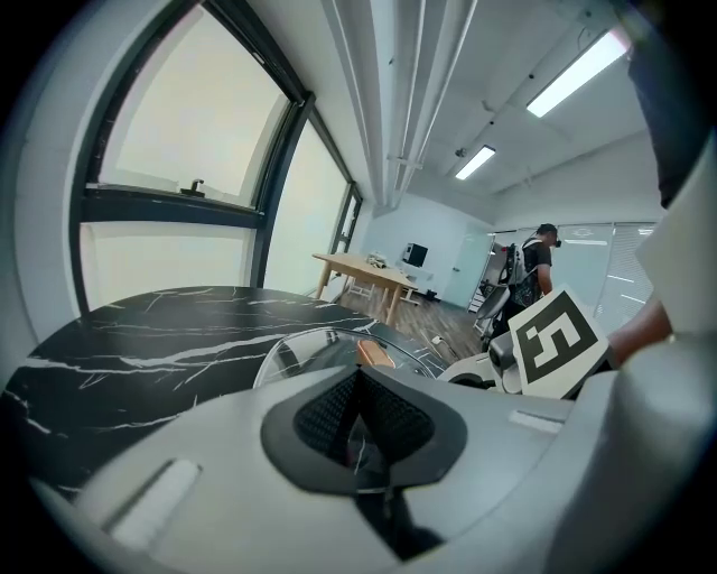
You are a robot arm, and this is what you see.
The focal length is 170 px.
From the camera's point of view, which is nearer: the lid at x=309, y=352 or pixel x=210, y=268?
the lid at x=309, y=352
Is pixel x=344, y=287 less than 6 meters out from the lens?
yes
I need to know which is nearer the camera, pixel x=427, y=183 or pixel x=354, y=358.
pixel x=354, y=358
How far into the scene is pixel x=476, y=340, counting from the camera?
2.59 meters
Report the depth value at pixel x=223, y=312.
0.29 meters
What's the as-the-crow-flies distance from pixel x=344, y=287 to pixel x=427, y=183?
3.28 meters
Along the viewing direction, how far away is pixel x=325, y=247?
2.33 meters
